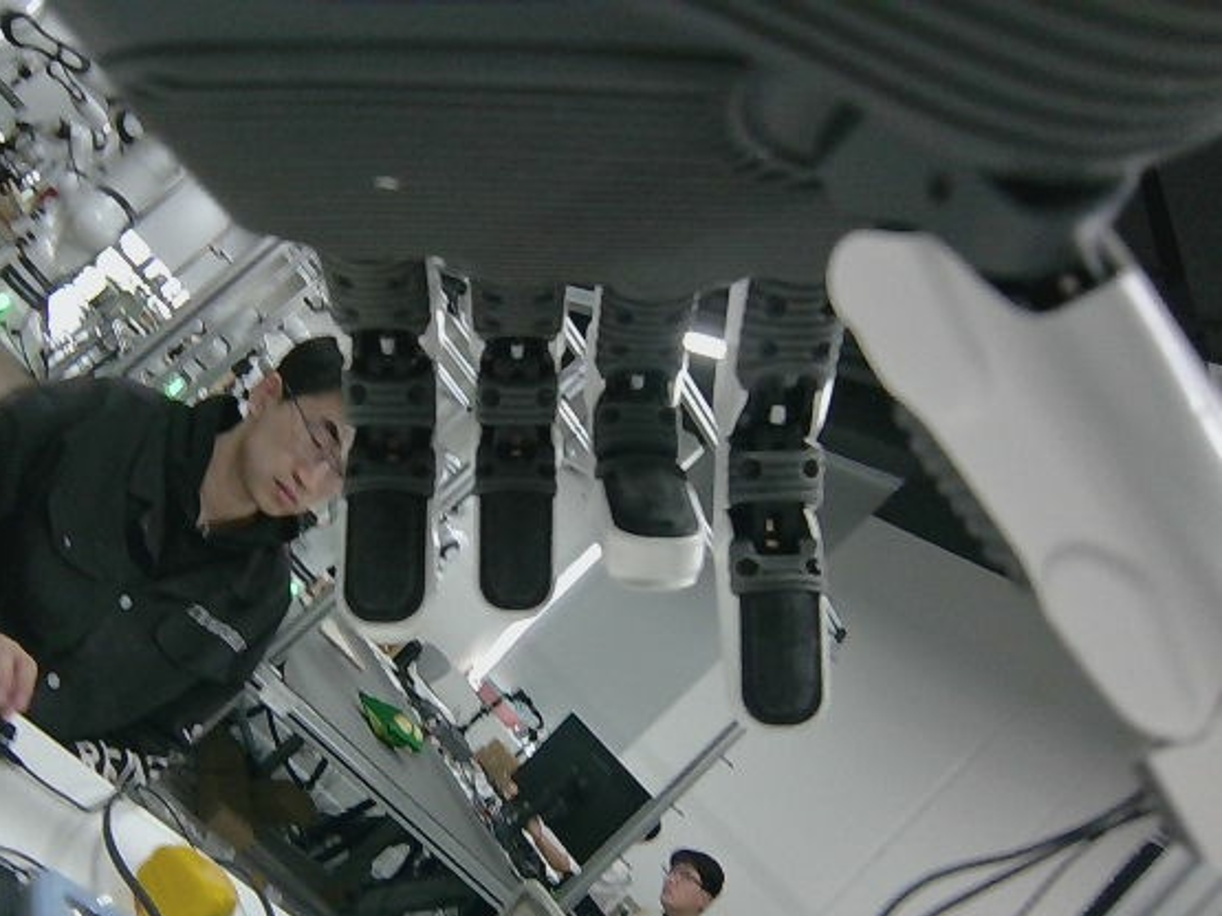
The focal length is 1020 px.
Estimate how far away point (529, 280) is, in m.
0.109
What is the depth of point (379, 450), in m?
0.206
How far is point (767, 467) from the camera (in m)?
0.187
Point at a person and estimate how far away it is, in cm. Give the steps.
Position in the image: (124, 573)
Endpoints: (82, 379), (147, 768)
Apparent size = sqrt((147 - 82)^2 + (768 - 379)^2) = 394 px
Real size ≈ 51.7 cm
Depth = focal length * real size / apparent size = 1020 * 51.7 / 394 = 133.8 cm
